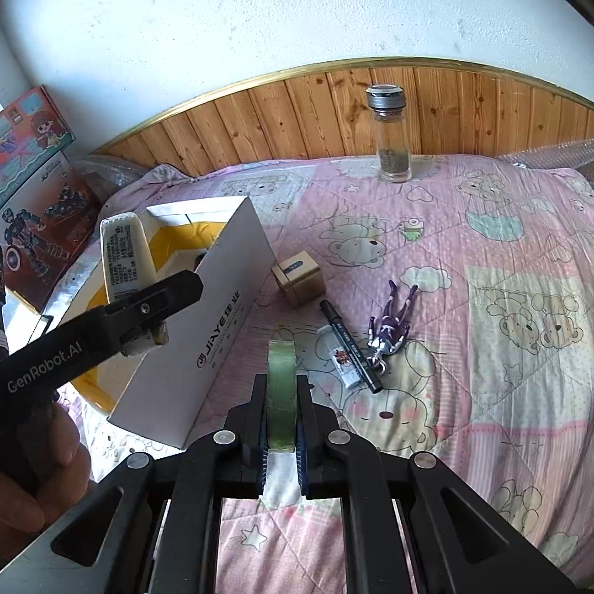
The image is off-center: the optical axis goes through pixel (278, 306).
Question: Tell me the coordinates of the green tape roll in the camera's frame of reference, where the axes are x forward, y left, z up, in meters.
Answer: (0.107, 0.000, -0.018)

